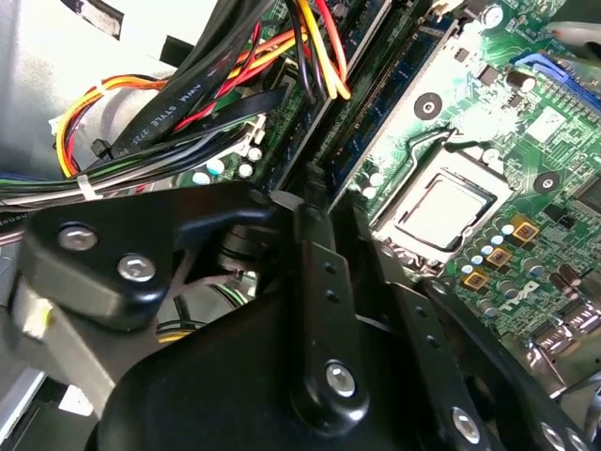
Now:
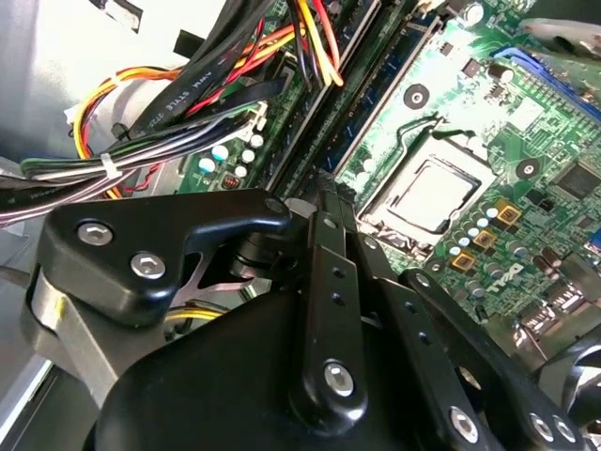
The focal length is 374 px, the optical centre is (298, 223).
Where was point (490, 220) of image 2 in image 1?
[505, 237]
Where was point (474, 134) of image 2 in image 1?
[490, 146]
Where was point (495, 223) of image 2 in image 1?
[510, 239]
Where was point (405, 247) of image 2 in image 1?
[413, 265]
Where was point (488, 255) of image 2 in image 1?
[502, 272]
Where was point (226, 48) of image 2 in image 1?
[217, 57]
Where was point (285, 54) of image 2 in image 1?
[286, 60]
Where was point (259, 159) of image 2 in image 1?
[257, 172]
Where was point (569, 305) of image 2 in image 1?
[587, 325]
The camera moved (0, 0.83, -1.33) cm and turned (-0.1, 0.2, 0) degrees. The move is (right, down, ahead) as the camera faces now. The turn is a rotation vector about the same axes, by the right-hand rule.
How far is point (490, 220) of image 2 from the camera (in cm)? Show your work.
Match in image 1: (505, 237)
Lens distortion: small
Corrected for the turn = (505, 237) rotated by (0.1, -0.2, 0) degrees = (503, 236)
Parallax in y = 236 − 220 = 16 px
Pixels from centre = 236 − 223 = 13 px
Depth = (focal length × move down − pixels from centre × move ahead) ÷ parallax = (374 × 0.83 − 13 × (-1.33)) ÷ 16 = (310.42 − (-17.29)) ÷ 16 = 327.71 ÷ 16 = 20.5 cm
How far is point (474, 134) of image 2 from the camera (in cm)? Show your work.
Match in image 1: (490, 146)
Lens distortion: small
Corrected for the turn = (490, 146) rotated by (0.1, -0.2, 0) degrees = (488, 145)
Parallax in x = 488 − 474 = 14 px
Pixels from centre = 488 − 298 = 190 px
Depth = (focal length × move right − pixels from centre × move ahead) ÷ parallax = (374 × 0 − 190 × (-1.33)) ÷ 14 = (0 − (-252.7)) ÷ 14 = 252.7 ÷ 14 = 18.1 cm
